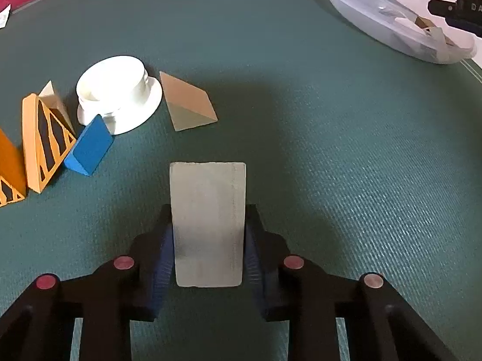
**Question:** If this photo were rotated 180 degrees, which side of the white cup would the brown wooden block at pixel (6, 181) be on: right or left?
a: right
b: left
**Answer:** a: right

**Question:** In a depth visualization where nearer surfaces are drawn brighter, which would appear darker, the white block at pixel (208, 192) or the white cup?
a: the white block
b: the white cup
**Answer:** b: the white cup

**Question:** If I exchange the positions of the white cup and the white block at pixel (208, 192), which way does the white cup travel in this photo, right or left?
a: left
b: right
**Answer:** b: right

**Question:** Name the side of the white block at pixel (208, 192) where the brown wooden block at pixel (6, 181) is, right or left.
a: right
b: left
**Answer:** b: left

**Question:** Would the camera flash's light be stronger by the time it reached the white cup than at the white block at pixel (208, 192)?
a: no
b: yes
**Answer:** a: no

